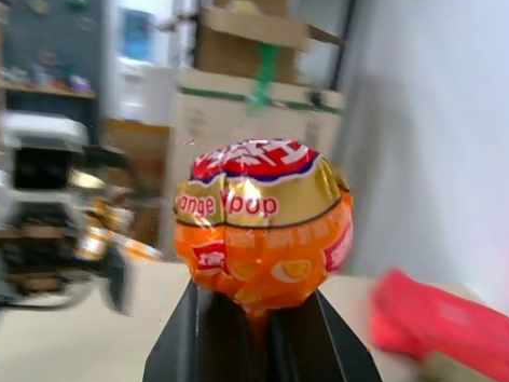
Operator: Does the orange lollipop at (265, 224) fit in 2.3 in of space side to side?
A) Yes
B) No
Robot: A) Yes
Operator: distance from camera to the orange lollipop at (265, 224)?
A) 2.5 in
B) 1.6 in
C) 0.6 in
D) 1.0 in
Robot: A) 2.5 in
